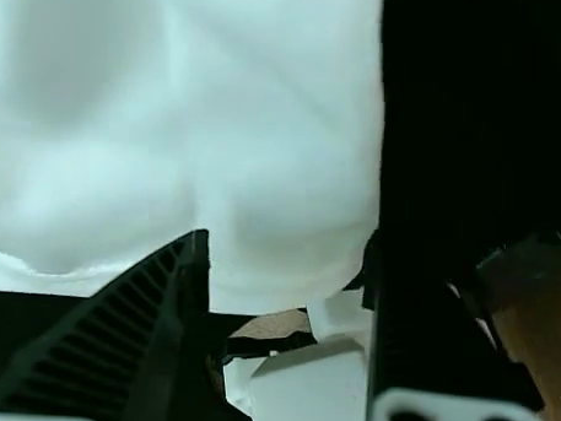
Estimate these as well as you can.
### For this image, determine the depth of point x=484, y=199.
179 millimeters.

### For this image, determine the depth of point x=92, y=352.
106 millimeters.

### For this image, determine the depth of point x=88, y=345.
107 millimeters.

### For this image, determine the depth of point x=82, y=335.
109 millimeters.

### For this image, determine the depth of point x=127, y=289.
126 millimeters.

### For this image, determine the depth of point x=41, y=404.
93 millimeters.

